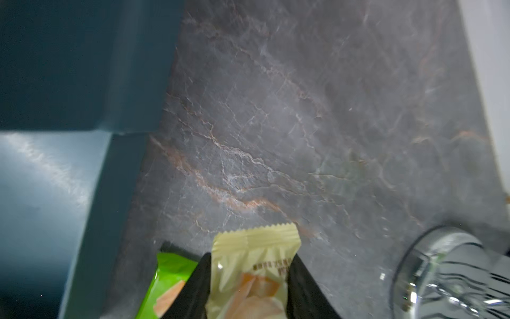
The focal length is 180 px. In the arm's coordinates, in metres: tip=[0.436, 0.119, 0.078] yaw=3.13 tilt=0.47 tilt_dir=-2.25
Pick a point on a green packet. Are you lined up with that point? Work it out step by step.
Green packet: pixel (165, 276)
Spot straight below the gripper: (251, 260)
Gap right in the image ≈ -0.052 m
Gap up in the image ≈ -0.036 m
Image right, in the arm's axes = (cos(yaw), sin(yaw)) = (cos(3.13), sin(3.13)) = (-1.000, 0.012)
Image up, in the arm's axes = (-sin(yaw), cos(yaw)) = (-0.012, -1.000)
Move = gap right × image right + gap up × image up = -0.052 × (-1.000, 0.012) + (-0.036) × (-0.012, -1.000) = (0.052, 0.035) m
Goal = tip + move = (0.436, 0.119) + (0.052, 0.035) = (0.488, 0.154) m
Length of the move = √(0.052² + 0.035²) = 0.063 m
Lined up (within 0.02 m)? 0.063 ≥ 0.02, so no
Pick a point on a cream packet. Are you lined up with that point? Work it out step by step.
Cream packet: pixel (256, 249)
Spot straight below the gripper: (251, 260)
Gap right in the image ≈ -0.003 m
Gap up in the image ≈ 0.016 m
Image right, in the arm's axes = (cos(yaw), sin(yaw)) = (cos(3.13), sin(3.13)) = (-1.000, 0.012)
Image up, in the arm's axes = (-sin(yaw), cos(yaw)) = (-0.012, -1.000)
Move = gap right × image right + gap up × image up = -0.003 × (-1.000, 0.012) + 0.016 × (-0.012, -1.000) = (0.003, -0.016) m
Goal = tip + move = (0.436, 0.119) + (0.003, -0.016) = (0.439, 0.103) m
Length of the move = √(0.003² + (-0.016)²) = 0.016 m
Lined up (within 0.02 m)? 0.016 < 0.02, so yes
